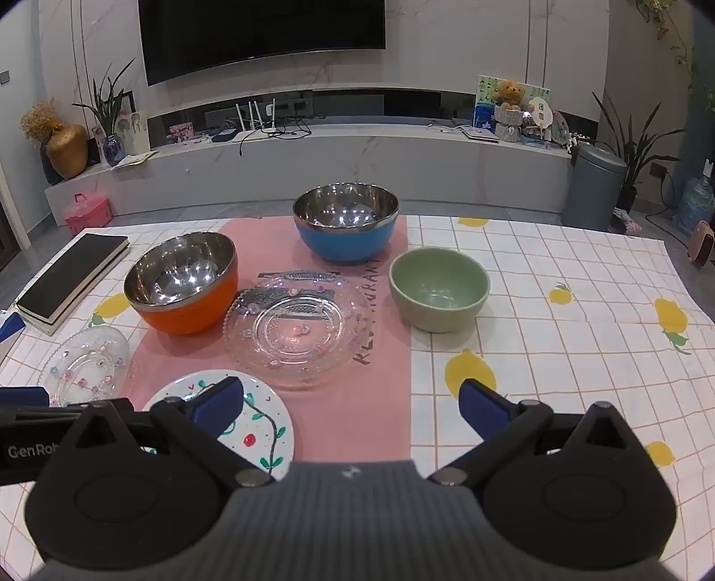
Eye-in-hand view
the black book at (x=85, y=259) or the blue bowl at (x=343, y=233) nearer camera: the blue bowl
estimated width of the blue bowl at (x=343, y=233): 113 mm
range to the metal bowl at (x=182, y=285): 348 mm
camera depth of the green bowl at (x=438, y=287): 354 mm
